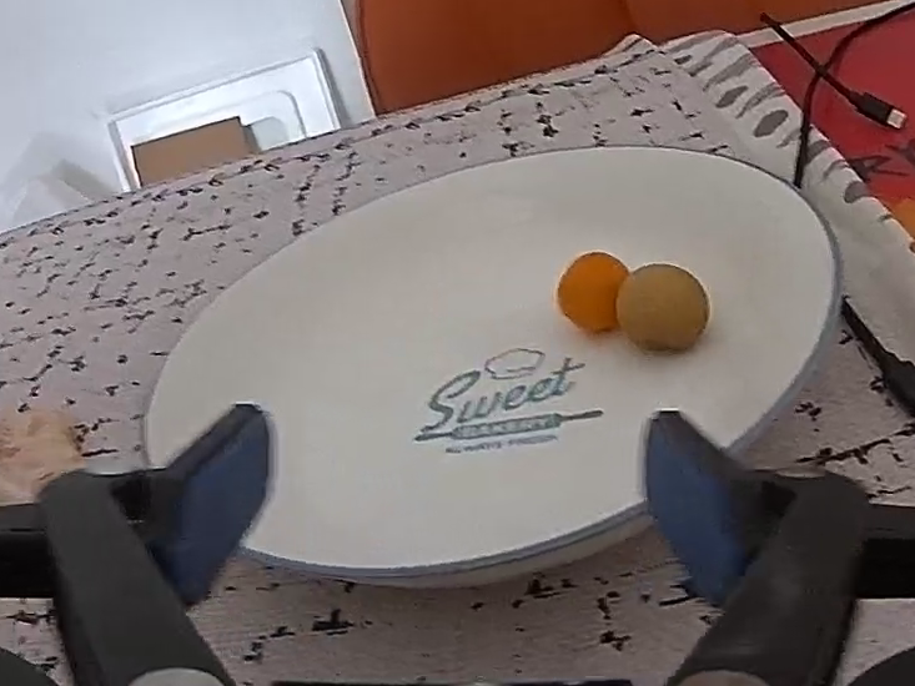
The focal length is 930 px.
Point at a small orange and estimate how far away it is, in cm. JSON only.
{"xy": [588, 293], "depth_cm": 28.6}
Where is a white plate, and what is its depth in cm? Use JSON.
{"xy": [415, 311], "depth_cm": 33.0}
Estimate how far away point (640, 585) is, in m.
0.203
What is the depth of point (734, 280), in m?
0.273
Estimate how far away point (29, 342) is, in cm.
41.7
